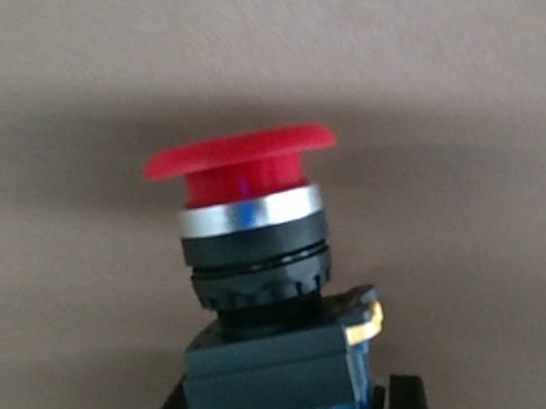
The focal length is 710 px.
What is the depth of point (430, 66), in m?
0.183
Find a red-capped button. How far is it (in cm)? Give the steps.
Location: (251, 165)
Edge pixels: (235, 135), (247, 198)
Apparent size = √((247 - 235)² + (198 - 135)²) = 64 px
True size ≈ 1.3 cm
Distance = focal length × true size / apparent size = 710 × 1.3 / 64 = 14.4 cm
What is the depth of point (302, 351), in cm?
13.1
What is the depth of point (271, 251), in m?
0.135
